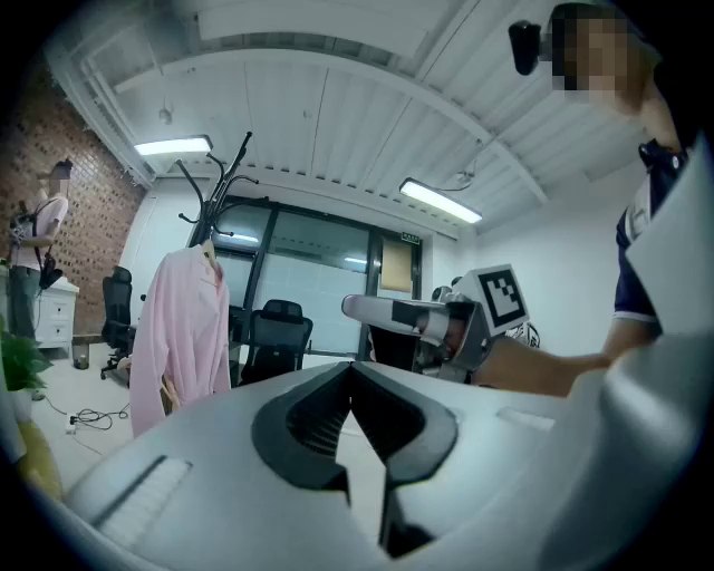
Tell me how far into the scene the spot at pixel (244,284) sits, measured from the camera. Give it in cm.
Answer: 204 centimeters
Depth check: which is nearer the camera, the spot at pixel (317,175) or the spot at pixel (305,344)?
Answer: the spot at pixel (305,344)
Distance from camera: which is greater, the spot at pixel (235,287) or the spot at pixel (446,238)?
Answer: the spot at pixel (446,238)
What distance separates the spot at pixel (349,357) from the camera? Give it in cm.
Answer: 229 centimeters
